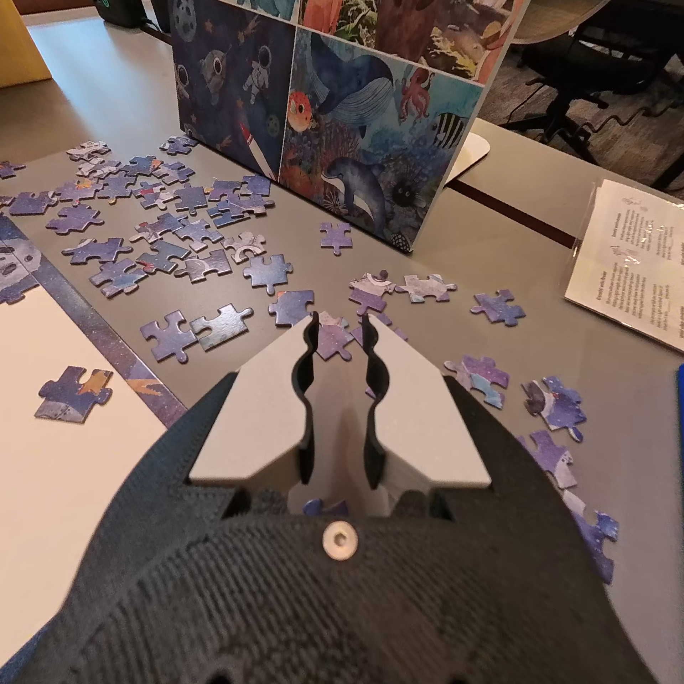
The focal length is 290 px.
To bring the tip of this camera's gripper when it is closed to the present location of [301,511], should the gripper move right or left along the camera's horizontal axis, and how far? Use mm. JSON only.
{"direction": "left", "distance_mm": 21}

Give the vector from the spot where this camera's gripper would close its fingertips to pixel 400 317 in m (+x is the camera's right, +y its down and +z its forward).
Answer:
(0.043, -0.004, 0.060)

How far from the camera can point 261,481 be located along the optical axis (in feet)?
0.21

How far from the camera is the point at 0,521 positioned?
135 millimetres

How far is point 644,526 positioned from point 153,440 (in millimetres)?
265

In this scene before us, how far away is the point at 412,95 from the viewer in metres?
0.19

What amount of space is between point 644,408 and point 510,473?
0.650 feet

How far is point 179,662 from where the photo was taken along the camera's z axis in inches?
1.49

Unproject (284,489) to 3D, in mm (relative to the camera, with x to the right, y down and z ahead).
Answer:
(-14, 37, 72)

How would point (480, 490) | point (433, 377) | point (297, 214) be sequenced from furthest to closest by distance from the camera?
point (297, 214), point (433, 377), point (480, 490)

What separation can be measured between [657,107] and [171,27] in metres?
3.65

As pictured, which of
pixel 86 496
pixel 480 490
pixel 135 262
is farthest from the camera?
pixel 135 262

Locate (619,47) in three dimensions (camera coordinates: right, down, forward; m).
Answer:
(1.260, -1.334, 1.302)

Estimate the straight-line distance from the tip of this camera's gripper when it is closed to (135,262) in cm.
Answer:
18.4

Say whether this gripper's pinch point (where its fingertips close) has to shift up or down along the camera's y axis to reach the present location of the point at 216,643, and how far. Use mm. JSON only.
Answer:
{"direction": "down", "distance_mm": 56}

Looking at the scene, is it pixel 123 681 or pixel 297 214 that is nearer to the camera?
pixel 123 681

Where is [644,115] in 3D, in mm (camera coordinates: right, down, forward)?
(2310, -1726, 2188)

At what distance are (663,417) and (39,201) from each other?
0.51 metres

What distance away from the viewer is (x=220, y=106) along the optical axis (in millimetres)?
280

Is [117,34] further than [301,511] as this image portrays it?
Yes

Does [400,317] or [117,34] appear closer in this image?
[400,317]

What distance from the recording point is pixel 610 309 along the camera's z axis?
0.22m

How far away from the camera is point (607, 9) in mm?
1033

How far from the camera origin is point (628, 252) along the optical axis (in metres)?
0.26

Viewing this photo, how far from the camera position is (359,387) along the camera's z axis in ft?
0.59

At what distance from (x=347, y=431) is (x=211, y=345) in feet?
0.34

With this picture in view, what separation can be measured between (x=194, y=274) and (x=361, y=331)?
0.14 meters
